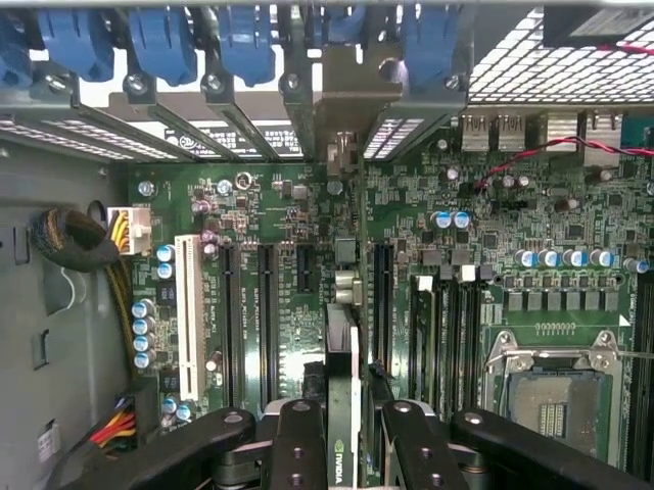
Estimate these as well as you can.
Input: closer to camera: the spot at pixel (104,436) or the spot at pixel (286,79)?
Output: the spot at pixel (286,79)
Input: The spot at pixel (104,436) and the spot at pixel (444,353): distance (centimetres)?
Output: approximately 17.2 cm
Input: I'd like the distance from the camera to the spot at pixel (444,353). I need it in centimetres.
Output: approximately 22.0 cm
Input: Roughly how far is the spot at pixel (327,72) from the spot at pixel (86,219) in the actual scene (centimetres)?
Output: approximately 13.1 cm
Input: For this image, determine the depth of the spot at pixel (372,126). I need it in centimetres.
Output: approximately 12.9 cm
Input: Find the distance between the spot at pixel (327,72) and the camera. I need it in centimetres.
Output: approximately 10.3 cm
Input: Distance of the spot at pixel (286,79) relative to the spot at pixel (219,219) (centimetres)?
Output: approximately 12.4 cm
